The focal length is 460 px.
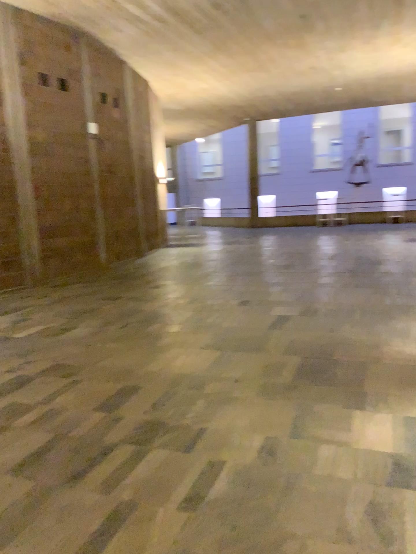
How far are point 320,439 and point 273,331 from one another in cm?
209

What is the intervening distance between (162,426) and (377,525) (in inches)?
53.8

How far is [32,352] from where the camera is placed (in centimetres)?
438

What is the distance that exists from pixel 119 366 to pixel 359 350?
2.08 meters

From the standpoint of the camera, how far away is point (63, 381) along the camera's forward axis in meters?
3.68

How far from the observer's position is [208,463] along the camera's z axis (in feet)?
8.02

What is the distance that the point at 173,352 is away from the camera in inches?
165

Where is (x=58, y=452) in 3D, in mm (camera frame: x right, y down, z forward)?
(-852, 1042, 2646)

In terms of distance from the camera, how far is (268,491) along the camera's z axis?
7.19ft

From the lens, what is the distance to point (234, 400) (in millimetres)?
3176

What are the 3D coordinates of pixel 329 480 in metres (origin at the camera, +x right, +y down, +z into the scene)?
(0.59, 1.02, 2.24)

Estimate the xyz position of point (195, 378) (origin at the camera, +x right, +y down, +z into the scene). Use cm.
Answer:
(-9, 84, 358)

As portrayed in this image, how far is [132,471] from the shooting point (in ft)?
7.89

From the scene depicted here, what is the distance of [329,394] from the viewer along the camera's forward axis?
319 cm

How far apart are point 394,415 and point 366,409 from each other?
0.17 m

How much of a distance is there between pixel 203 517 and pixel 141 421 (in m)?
0.99

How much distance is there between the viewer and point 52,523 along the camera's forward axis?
2.05 meters
